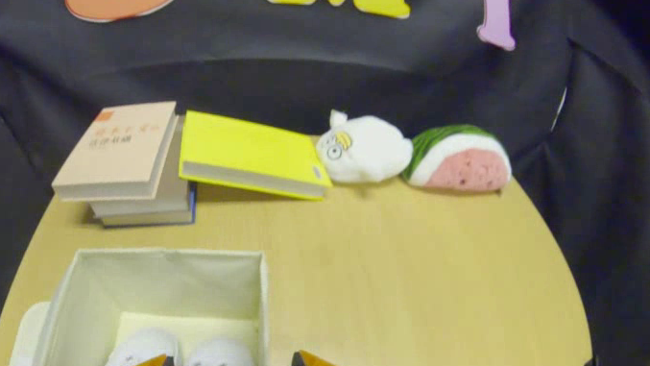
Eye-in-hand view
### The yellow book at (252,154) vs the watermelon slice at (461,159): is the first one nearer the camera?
yep

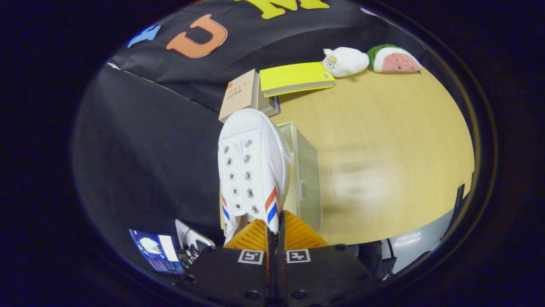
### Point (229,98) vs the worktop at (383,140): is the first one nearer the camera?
nope

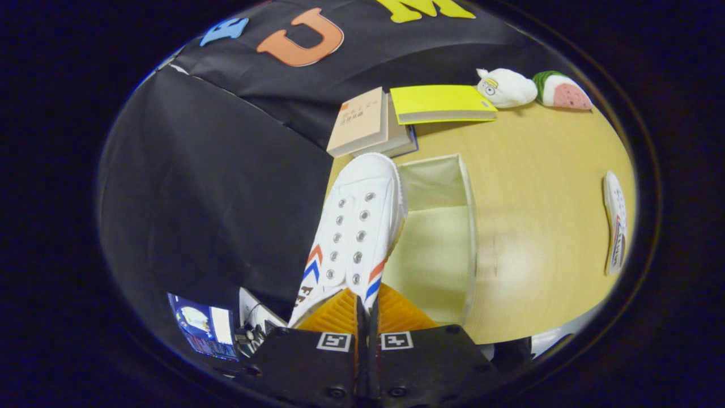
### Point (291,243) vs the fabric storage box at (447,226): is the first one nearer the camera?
nope

